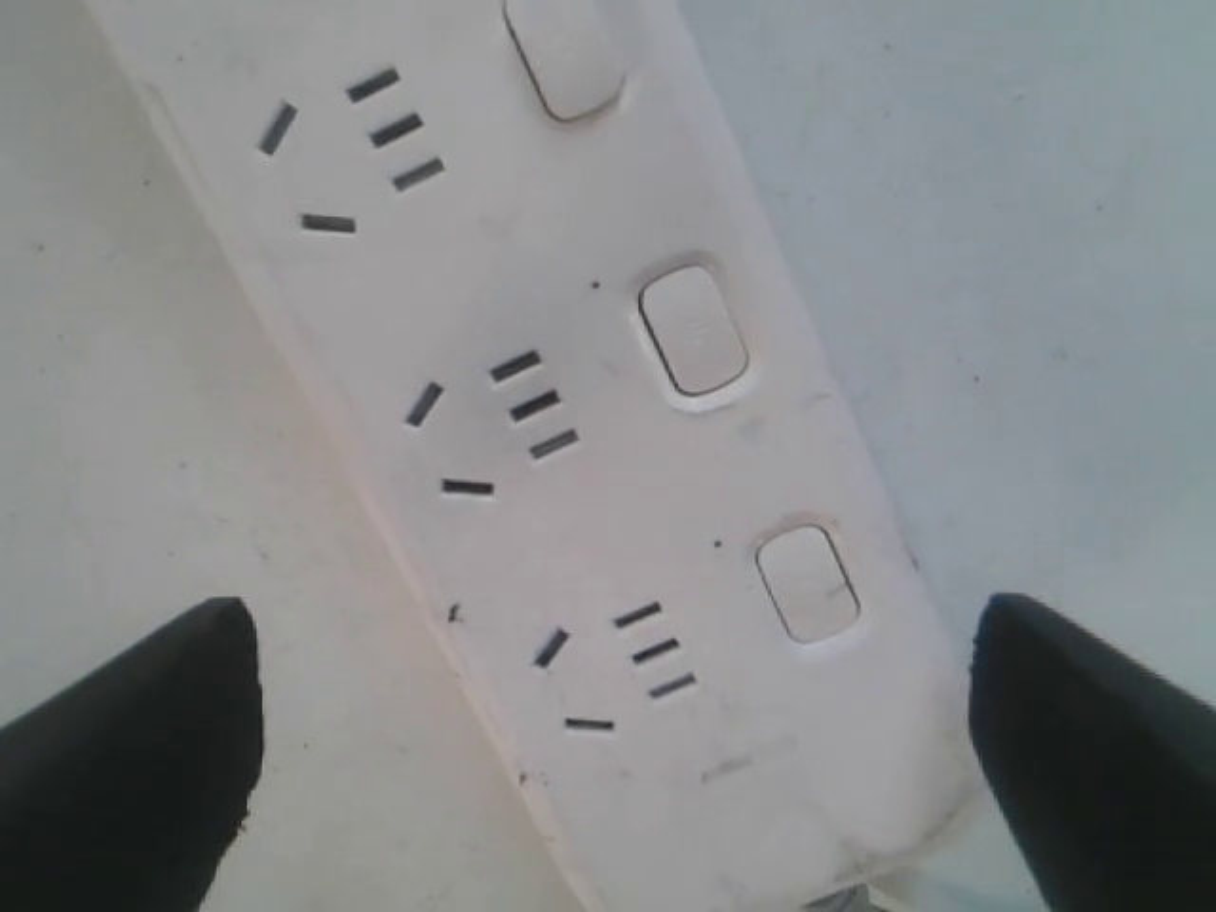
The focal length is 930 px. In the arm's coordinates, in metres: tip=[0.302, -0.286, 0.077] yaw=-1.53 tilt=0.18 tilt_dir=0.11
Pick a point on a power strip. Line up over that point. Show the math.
Power strip: at (515, 285)
Going straight down, the gripper lands at: (618, 600)
Gap right in the picture ~ -0.015 m
Gap up in the picture ~ 0.047 m
Picture right, in the arm's axes = (cos(yaw), sin(yaw)) = (cos(-1.53), sin(-1.53)) = (0.041, -0.999)
Picture up, in the arm's axes = (-sin(yaw), cos(yaw)) = (0.999, 0.041)
Move = gap right * picture right + gap up * picture up = -0.015 * (0.041, -0.999) + 0.047 * (0.999, 0.041) = (0.046, 0.017) m
Goal = tip + move = (0.302, -0.286) + (0.046, 0.017) = (0.348, -0.269) m
Distance to move = sqrt(0.046**2 + 0.017**2) = 0.049 m
Lined up before the move (within 0.02 m)? 0.049 >= 0.02, so no
